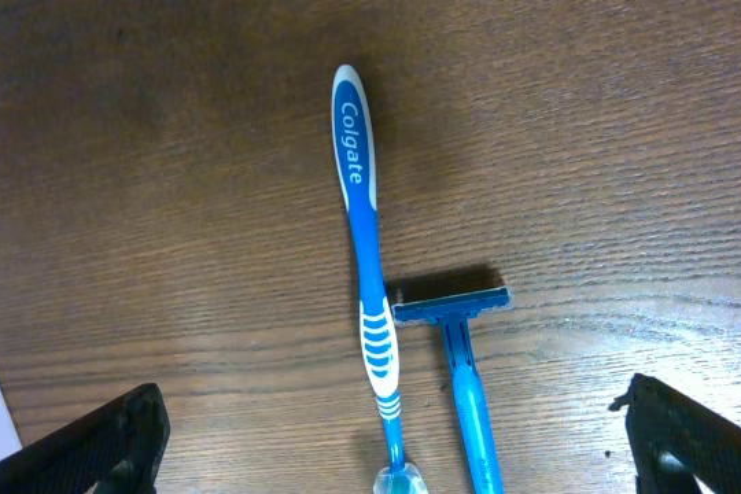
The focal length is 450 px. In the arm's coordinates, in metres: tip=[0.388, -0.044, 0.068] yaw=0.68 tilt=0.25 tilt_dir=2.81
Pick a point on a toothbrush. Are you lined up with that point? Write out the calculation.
Toothbrush: pixel (347, 129)
Where the gripper would land: (404, 303)
Offset right in the picture: about -0.019 m
Offset up in the picture: about 0.061 m
Picture right, in the arm's axes = (cos(yaw), sin(yaw)) = (cos(0.68), sin(0.68)) = (0.778, 0.629)
Picture up, in the arm's axes = (-sin(yaw), cos(yaw)) = (-0.629, 0.778)
Move = offset right * picture right + offset up * picture up = -0.019 * (0.778, 0.629) + 0.061 * (-0.629, 0.778) = (-0.053, 0.036) m
Target = tip + move = (0.388, -0.044) + (-0.053, 0.036) = (0.335, -0.008) m
Length of the move = sqrt((-0.053)^2 + 0.036^2) = 0.064 m
Lined up (within 0.02 m)? 0.064 >= 0.02, so no
